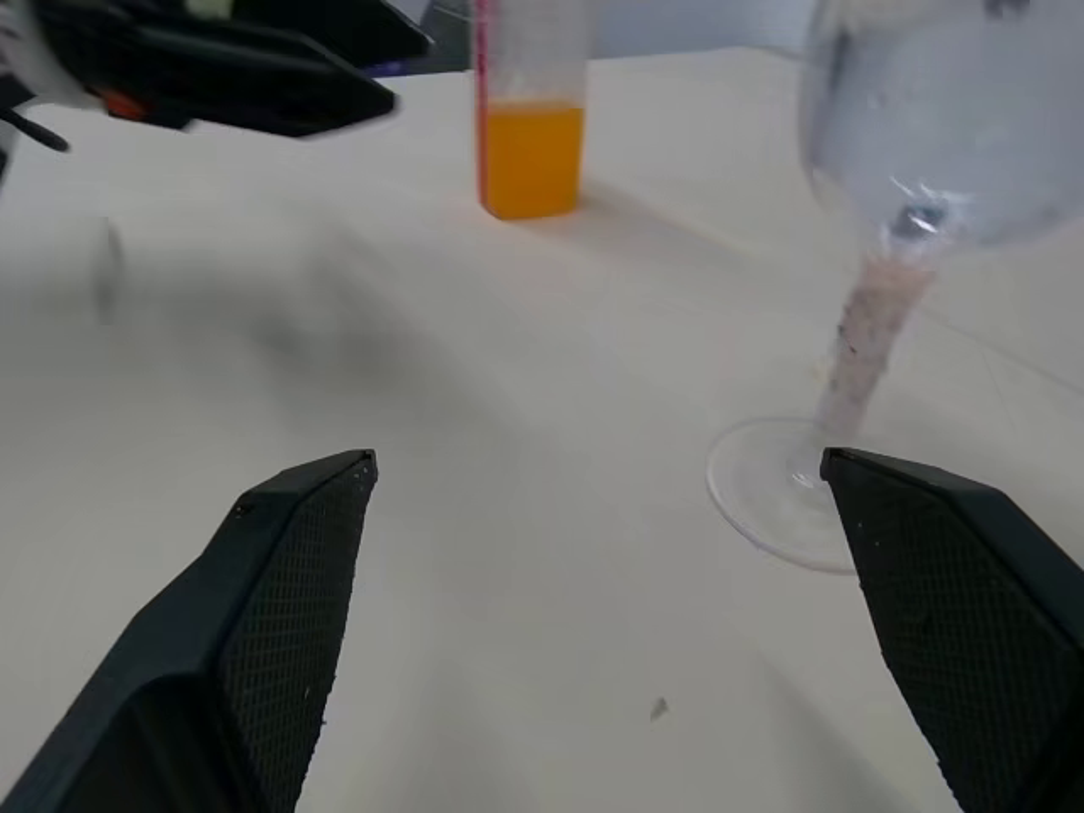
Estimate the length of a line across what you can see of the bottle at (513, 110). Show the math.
Real size ≈ 5.8 cm
Edge pixels: (476, 110), (583, 110)
Size in the image = 583 - 476 = 107 px
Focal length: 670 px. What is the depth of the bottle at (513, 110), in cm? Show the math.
Distance from the camera = focal length × real size / size in the image = 670 × 5.8 / 107 = 36.3 cm
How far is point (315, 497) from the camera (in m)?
0.080
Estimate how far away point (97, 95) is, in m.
0.218
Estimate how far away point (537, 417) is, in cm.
23.6
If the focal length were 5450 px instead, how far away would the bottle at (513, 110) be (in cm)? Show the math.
Distance from the camera = focal length × real size / size in the image = 5450 × 5.8 / 107 = 295.4 cm
